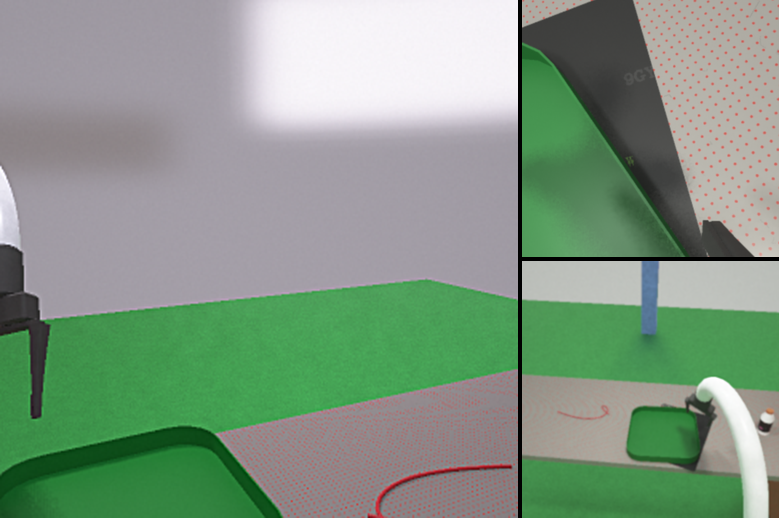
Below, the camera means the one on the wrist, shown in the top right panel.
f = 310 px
### For this image, determine the depth of the tray at x=536, y=227.
25.8 cm

### how far is it pixel x=625, y=26 to the tray at x=536, y=227
19.9 cm

### How far away from the viewer does pixel x=715, y=87 sit?
27.4 cm

